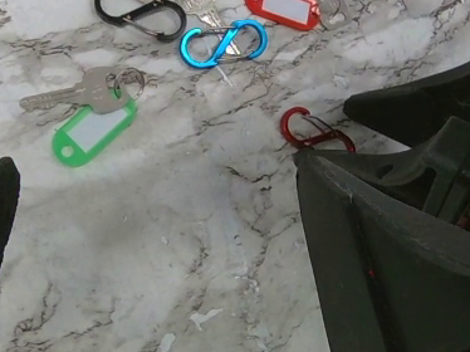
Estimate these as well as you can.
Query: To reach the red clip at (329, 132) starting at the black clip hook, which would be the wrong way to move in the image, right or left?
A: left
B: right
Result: A
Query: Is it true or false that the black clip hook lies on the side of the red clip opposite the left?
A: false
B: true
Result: A
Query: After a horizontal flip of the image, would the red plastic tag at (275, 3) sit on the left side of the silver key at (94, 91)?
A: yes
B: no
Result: A
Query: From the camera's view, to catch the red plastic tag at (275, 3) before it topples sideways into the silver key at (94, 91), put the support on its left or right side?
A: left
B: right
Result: A
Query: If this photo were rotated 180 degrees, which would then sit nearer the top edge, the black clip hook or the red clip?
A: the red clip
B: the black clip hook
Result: A
